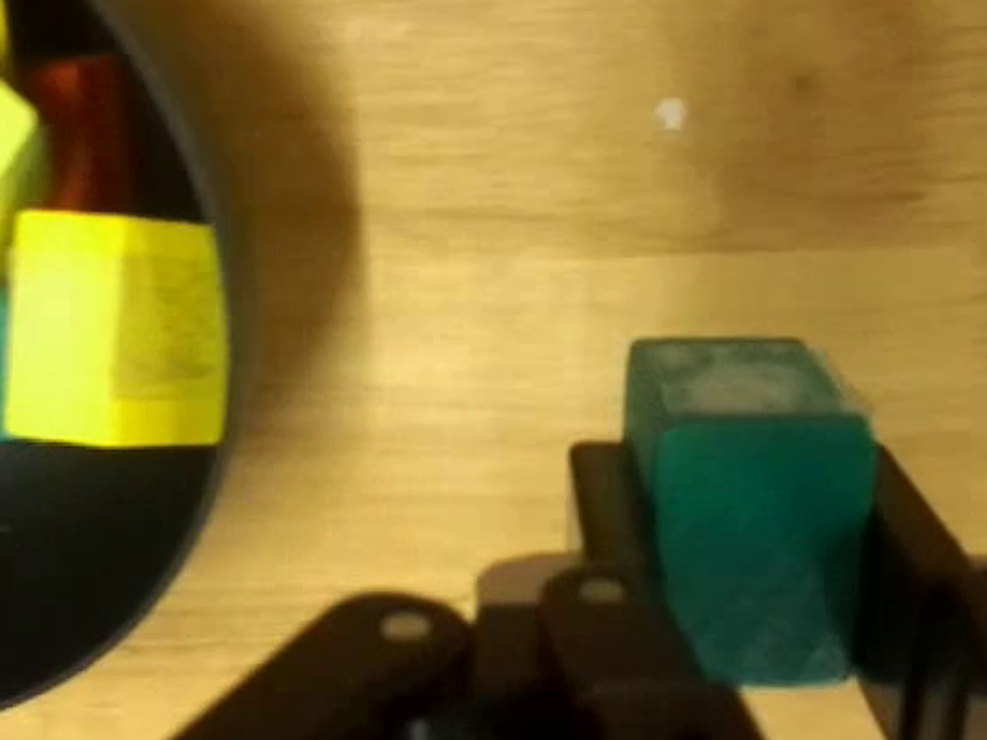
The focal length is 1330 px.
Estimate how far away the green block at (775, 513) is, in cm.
14.8
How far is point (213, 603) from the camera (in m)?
0.321
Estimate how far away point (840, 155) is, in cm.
26.5
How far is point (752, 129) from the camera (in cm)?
26.5
